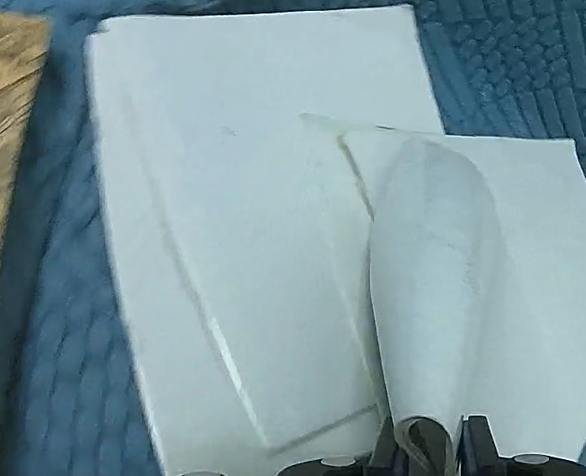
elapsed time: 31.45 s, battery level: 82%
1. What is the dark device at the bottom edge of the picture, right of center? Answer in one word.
Gripper
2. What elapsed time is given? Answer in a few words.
31.45 s
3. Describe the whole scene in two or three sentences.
A dark gripper at the bottom edge is pinching a thin white sheet, which bulges up into a rounded fold. Other flat white sheets lie around and beneath it on a blue textured surface. A strip of something brown, with a wood-like look, shows at the left edge.
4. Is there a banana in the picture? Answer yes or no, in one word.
No
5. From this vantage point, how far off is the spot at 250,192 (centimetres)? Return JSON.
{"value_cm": 24.2}
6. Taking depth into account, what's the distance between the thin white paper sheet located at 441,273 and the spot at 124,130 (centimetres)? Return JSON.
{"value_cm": 12.6}
